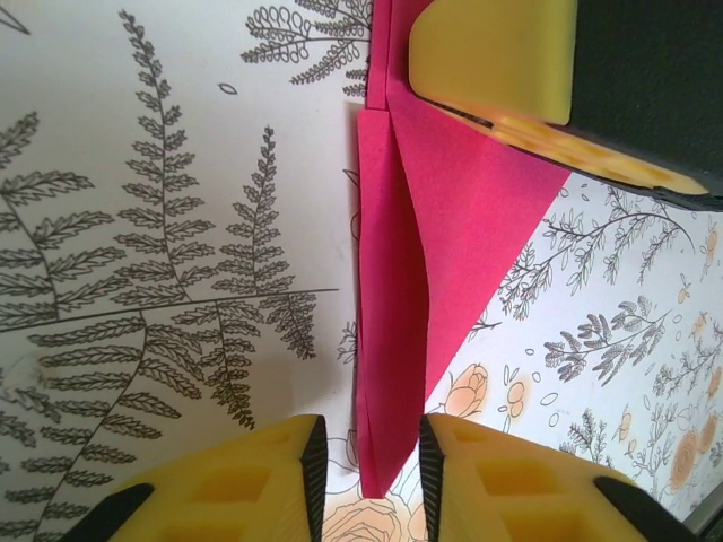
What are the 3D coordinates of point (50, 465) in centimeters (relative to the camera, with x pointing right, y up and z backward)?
(-5.3, -3.2, -7.3)

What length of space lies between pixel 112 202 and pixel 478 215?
0.09m

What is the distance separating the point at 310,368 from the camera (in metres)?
0.10

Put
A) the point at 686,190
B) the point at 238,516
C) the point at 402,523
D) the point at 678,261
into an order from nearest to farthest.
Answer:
the point at 238,516
the point at 686,190
the point at 402,523
the point at 678,261

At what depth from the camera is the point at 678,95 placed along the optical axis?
0.213 feet

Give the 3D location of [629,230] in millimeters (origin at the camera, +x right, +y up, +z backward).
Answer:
(110, 17, -182)

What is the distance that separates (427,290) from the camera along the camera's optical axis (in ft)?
0.37

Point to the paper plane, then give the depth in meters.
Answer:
[452, 226], 0.113 meters

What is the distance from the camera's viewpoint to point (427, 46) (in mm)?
90

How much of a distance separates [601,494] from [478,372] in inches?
3.02

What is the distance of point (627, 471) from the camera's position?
223 mm

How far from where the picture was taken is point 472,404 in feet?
0.45

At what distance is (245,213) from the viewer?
86mm

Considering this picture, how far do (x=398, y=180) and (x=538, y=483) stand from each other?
0.07 m

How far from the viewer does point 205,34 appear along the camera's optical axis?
0.250 feet

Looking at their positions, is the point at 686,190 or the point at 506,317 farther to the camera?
the point at 506,317

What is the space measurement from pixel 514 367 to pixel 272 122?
111mm

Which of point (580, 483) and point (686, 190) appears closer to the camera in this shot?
point (580, 483)
